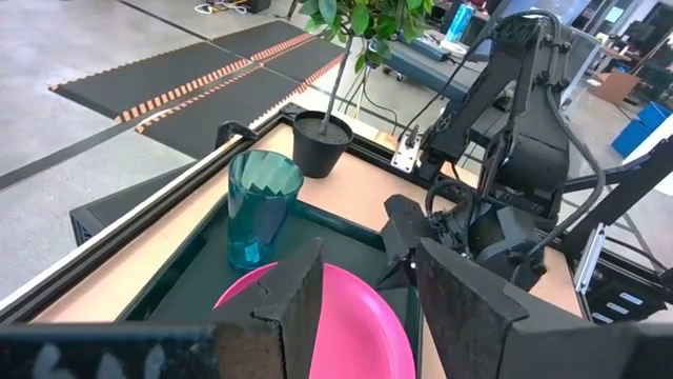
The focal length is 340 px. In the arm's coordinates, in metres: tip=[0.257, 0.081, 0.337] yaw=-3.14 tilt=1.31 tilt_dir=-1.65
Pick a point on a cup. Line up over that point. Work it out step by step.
Cup: at (265, 175)
Going straight down, the gripper lands: below the picture
Gap right in the picture ≈ -0.060 m
Gap up in the picture ≈ 0.329 m
Picture right, in the arm's axes = (cos(yaw), sin(yaw)) = (cos(-3.14), sin(-3.14)) = (-1.000, -0.002)
Picture up, in the arm's axes = (-sin(yaw), cos(yaw)) = (0.002, -1.000)
Move = gap right × picture right + gap up × picture up = -0.060 × (-1.000, -0.002) + 0.329 × (0.002, -1.000) = (0.061, -0.329) m
New position = tip + move = (0.257, 0.081) + (0.061, -0.329) = (0.318, -0.248) m
Distance to move = √(0.061² + (-0.329)²) = 0.335 m
Already lined up (within 0.02 m)? 0.335 ≥ 0.02, so no
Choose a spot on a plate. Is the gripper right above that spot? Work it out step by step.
Plate: at (363, 347)
Going straight down, the gripper lands: below the picture
Gap right in the picture ≈ 0.118 m
Gap up in the picture ≈ 0.169 m
Picture right, in the arm's axes = (cos(yaw), sin(yaw)) = (cos(-3.14), sin(-3.14)) = (-1.000, -0.002)
Picture up, in the arm's axes = (-sin(yaw), cos(yaw)) = (0.002, -1.000)
Move = gap right × picture right + gap up × picture up = 0.118 × (-1.000, -0.002) + 0.169 × (0.002, -1.000) = (-0.118, -0.169) m
New position = tip + move = (0.257, 0.081) + (-0.118, -0.169) = (0.139, -0.088) m
Distance to move = √((-0.118)² + (-0.169)²) = 0.206 m
Lined up (within 0.02 m)? 0.206 ≥ 0.02, so no
